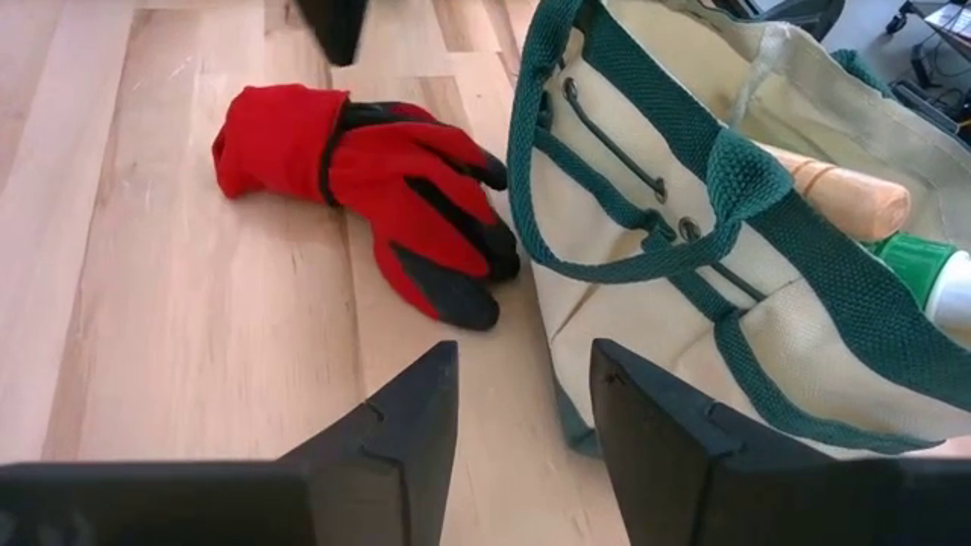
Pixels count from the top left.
In the image from the wrist camera, what shift lines the gripper up on the green spray bottle at (929,276)?
Answer:
12.7 cm to the right and 0.3 cm up
How far should the end effector advance along its axis to be level with the green spray bottle at (929,276)?
Answer:
4.4 cm
I want to know the distance between the gripper fingertips and the wooden handle at (848,188).
Answer:
10.3 cm
